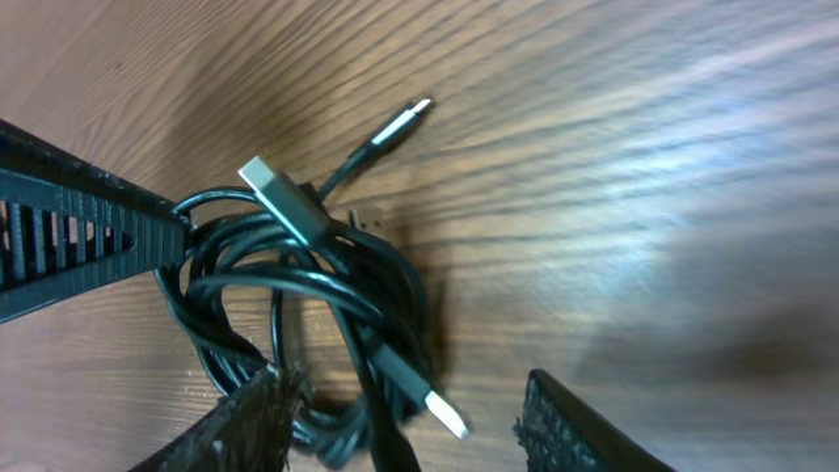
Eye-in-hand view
Operator: From the wrist camera, does the slim metal-tipped plug at (455, 421) show up left or right of the gripper?
Robot: right
Operator: Point the gripper at the slim metal-tipped plug at (455, 421): going by the camera picture, up or down?
Robot: down
Operator: How much farther forward along the tool axis is the slim metal-tipped plug at (455, 421) than the fingertips?
Robot: 3.8 centimetres
